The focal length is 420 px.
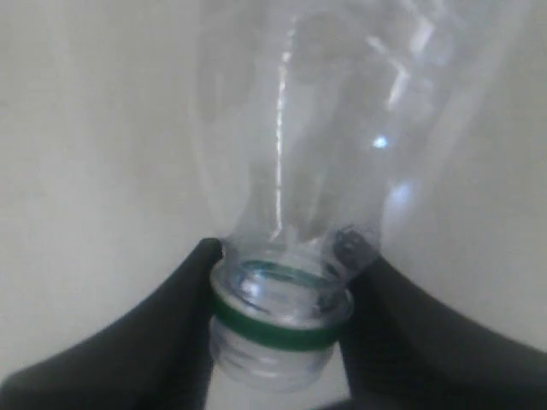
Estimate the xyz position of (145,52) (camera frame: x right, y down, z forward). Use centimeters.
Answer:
(-4.3, -4.5, 14.4)

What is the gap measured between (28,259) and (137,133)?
0.071 meters

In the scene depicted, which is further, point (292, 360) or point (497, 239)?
point (497, 239)

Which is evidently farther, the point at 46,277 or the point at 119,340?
the point at 46,277

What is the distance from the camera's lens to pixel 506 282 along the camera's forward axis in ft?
0.417

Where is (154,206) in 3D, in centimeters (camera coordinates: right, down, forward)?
(-4.1, 0.7, 14.9)

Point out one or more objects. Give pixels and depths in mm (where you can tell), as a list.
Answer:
- bottle [326, 137]: 140 mm
- green ring [279, 329]

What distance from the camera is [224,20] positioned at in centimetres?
13.9

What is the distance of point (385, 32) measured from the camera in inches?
5.21

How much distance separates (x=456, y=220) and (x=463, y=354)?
0.234 feet

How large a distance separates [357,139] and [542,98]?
0.174ft

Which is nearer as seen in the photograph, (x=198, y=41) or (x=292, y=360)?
(x=292, y=360)

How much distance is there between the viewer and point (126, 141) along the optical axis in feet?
0.488

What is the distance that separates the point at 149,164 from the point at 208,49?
0.044m

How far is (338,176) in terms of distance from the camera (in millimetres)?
142

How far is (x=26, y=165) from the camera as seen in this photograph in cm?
16.2

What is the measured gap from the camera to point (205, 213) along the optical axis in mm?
146

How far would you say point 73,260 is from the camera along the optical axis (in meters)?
0.161
